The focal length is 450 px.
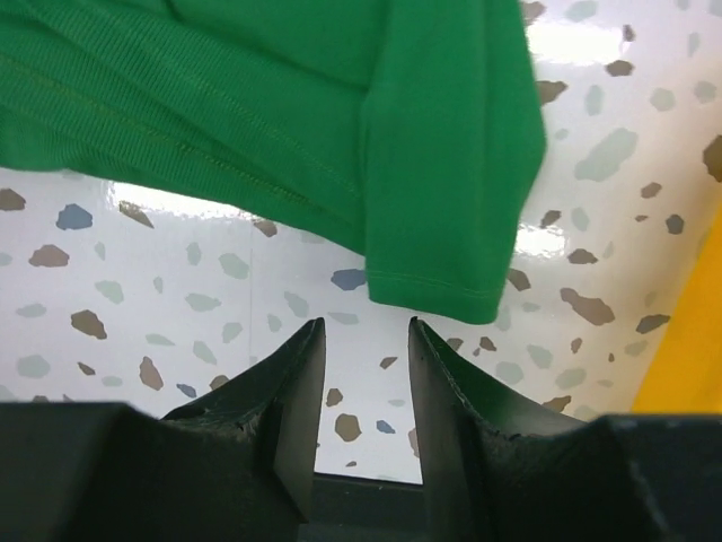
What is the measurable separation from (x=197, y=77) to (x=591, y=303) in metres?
0.20

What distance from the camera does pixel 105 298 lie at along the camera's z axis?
0.735ft

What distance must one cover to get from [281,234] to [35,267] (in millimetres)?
127

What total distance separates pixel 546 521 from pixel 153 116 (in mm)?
187

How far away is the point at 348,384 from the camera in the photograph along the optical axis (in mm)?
236

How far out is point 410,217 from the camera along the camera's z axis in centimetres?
17.9

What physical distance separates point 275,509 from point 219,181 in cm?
14.6

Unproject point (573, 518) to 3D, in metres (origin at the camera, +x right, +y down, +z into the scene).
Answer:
(0.017, 0.021, 0.038)

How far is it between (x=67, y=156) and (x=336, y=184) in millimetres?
108

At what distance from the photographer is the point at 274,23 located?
16.7cm

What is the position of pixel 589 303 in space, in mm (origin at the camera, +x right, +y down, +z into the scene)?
(106, 12, 213)

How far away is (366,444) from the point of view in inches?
9.83

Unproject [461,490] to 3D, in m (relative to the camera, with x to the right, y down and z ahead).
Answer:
(0.013, 0.031, 0.065)

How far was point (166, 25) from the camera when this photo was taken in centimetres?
16.4

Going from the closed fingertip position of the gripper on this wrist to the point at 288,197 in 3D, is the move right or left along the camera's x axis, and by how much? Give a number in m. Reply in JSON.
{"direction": "left", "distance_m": 0.033}

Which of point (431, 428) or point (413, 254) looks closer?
point (431, 428)

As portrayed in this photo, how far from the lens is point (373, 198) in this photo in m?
0.18

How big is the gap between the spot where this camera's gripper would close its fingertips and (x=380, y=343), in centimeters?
7.9

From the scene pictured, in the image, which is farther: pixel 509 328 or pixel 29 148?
pixel 509 328

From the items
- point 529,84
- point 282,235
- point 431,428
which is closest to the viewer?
point 431,428

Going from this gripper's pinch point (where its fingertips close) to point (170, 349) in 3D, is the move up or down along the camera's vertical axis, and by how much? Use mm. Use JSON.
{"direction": "down", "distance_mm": 20}

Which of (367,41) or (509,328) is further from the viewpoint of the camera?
(509,328)

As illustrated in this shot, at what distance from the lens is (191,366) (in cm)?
23.7

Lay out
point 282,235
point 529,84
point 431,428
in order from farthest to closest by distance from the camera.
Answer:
point 282,235 > point 529,84 > point 431,428

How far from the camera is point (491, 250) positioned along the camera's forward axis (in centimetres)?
18.1

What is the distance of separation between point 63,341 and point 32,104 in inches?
4.96

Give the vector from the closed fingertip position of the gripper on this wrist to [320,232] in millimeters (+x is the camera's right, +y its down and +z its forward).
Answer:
(-21, -39, 52)
